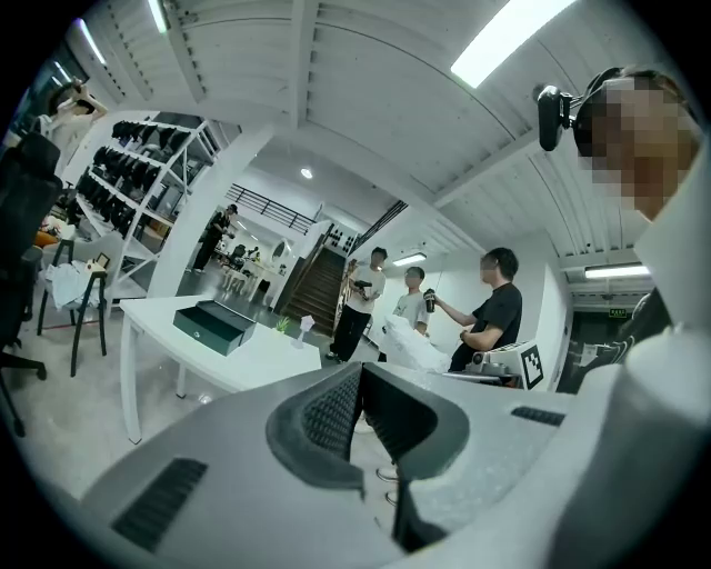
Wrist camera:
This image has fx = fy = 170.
1. From where this photo was taken, how far away is the surface at x=487, y=177? Tell me briefly.
It's roughly 1.20 metres from the lens.
2. The surface at x=430, y=175 or the box at x=213, y=326: which one is nearer the camera? Tell me briefly.
That's the box at x=213, y=326.
3. How far is the box at x=213, y=326 located from the surface at x=441, y=233? Tell me briefly.
3.24 metres
4. Is the distance from the camera to the surface at x=408, y=248 smaller than the distance from the camera to the surface at x=312, y=333? Yes or no?
No
5. Need to know the nearer one: the surface at x=372, y=132 or the surface at x=379, y=157. Tell me briefly.
It's the surface at x=372, y=132.
6. What's the camera's distance to the surface at x=441, y=233? Tell me briefly.
Somewhere near 2.78 metres.
